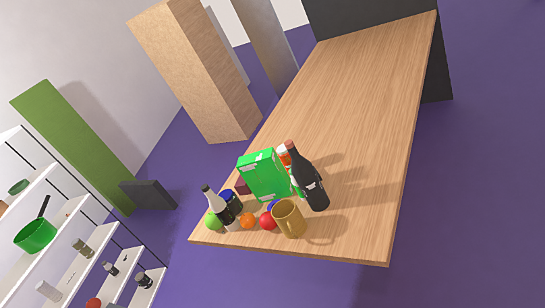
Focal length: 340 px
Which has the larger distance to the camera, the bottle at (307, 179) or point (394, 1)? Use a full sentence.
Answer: Comparing the bottle at (307, 179) with point (394, 1), the object at greater depth is point (394, 1).
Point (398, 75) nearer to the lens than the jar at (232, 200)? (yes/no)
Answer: no
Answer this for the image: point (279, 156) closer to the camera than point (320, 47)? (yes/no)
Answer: yes
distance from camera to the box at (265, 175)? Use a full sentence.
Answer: The box at (265, 175) lies at roughly 131 centimeters from the camera.
